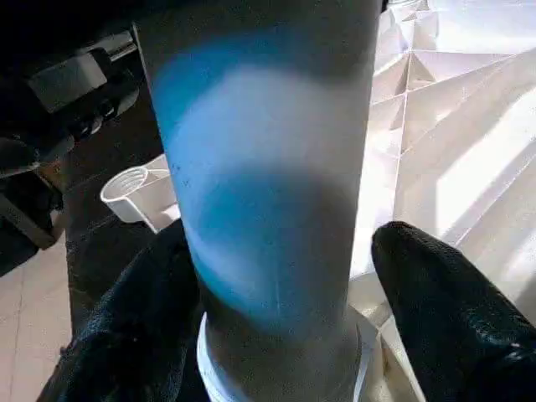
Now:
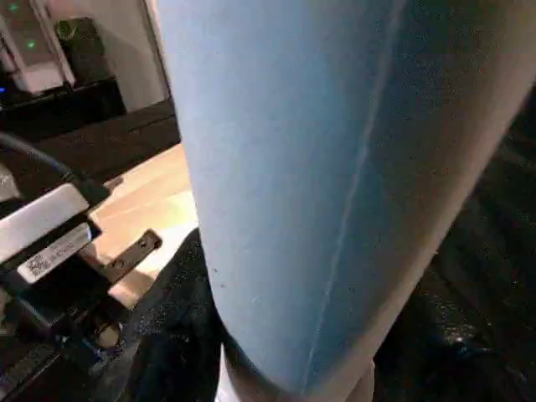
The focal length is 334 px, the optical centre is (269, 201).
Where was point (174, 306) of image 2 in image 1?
on the gripper
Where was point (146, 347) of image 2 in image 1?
on the gripper
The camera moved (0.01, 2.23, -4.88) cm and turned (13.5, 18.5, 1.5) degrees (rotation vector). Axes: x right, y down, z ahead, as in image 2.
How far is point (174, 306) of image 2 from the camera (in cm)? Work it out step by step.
Match in image 1: it moves with the camera, so can't triangulate
Depth ≈ 6.9 cm
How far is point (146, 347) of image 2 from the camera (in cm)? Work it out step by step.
Match in image 1: it moves with the camera, so can't triangulate
Depth ≈ 6.1 cm
